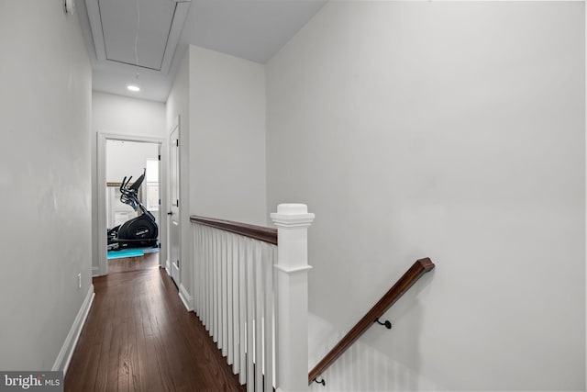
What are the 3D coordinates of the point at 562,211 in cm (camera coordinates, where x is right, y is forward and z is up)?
(109, 107, -6)

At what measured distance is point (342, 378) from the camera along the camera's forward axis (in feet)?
7.00

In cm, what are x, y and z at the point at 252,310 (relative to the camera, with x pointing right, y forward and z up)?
(-22, 146, -63)

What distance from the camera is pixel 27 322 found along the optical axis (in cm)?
125

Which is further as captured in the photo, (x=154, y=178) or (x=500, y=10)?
(x=154, y=178)

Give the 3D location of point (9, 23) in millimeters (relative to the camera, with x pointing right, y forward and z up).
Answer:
(-1176, 1100, 714)

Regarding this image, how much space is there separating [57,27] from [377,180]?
92.4 inches

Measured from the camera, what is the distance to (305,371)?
1.20 metres

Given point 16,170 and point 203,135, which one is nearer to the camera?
point 16,170

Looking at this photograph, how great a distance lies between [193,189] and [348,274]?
1781 millimetres

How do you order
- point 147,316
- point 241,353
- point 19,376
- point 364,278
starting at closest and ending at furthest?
1. point 19,376
2. point 241,353
3. point 364,278
4. point 147,316

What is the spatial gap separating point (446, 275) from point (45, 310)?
7.32 ft

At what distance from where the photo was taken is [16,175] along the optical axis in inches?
45.1

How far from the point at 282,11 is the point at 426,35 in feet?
4.68

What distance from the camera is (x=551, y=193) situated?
110 centimetres

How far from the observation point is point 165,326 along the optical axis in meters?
2.40

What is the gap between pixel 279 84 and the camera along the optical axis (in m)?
3.02

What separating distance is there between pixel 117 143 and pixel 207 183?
5857mm

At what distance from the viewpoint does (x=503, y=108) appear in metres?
1.23

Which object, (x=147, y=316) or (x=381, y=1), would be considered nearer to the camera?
(x=381, y=1)

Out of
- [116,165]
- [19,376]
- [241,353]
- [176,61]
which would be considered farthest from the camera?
[116,165]

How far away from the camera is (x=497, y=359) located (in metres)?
1.26

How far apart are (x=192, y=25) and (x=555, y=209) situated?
301 centimetres
